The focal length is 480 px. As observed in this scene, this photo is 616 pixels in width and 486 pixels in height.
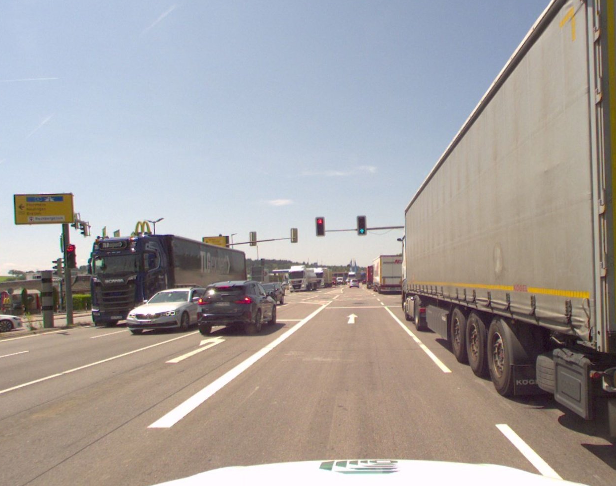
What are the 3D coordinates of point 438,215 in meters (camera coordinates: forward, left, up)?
(9.81, -2.74, 0.54)

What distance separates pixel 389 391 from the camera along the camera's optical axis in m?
6.42

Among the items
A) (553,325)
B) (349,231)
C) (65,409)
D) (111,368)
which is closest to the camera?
(553,325)

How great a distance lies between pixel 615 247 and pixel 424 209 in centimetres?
900

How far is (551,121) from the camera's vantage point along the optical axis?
4.17 metres

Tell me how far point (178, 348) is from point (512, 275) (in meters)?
8.63

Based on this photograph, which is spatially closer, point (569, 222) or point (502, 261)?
point (569, 222)

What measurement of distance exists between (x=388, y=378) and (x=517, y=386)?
236 cm

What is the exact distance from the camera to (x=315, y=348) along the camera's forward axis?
36.4ft

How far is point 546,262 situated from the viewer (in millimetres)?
4290

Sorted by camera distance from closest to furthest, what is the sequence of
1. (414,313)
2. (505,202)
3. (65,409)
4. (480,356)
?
(505,202) → (65,409) → (480,356) → (414,313)

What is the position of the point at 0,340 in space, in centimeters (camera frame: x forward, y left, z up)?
(1808, 1086, -350)

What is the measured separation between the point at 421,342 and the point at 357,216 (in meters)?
22.0

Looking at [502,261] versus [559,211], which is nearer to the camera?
[559,211]

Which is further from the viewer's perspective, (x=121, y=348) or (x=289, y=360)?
(x=121, y=348)

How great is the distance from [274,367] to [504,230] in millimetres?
4885

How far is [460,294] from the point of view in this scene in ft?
25.8

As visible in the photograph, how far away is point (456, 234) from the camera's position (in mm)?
8249

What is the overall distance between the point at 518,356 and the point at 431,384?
6.27ft

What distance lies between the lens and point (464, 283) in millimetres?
7607

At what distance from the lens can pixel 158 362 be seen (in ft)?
31.1

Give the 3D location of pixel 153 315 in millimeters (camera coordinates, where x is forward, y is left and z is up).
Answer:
(16922, 5195, -2491)

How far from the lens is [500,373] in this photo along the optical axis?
587 centimetres
